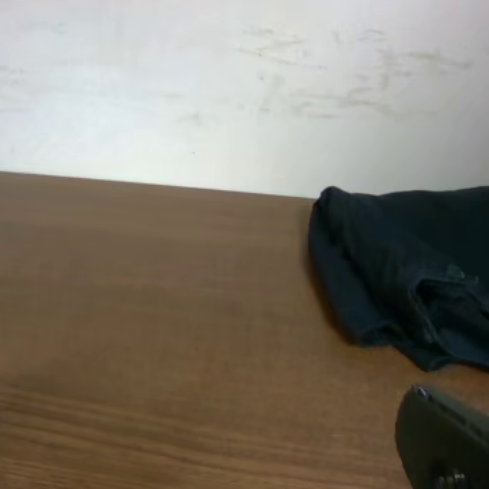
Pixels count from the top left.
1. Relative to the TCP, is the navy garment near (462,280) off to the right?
yes
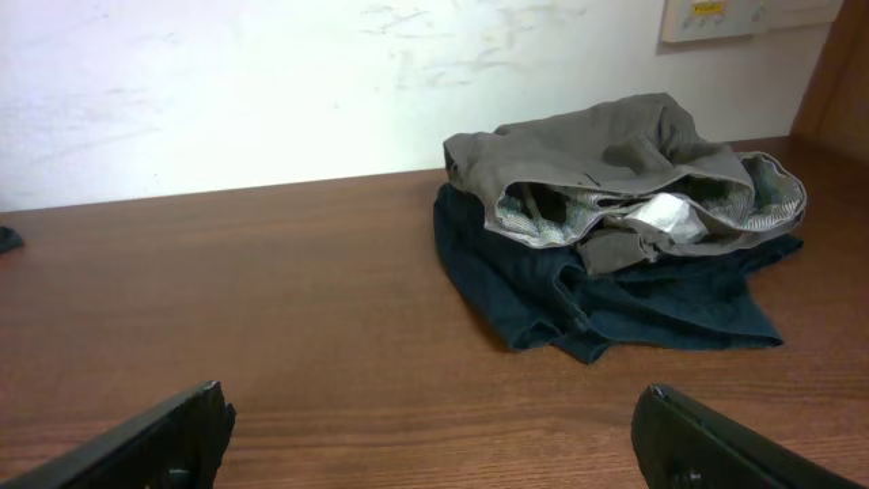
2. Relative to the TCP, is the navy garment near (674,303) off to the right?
yes
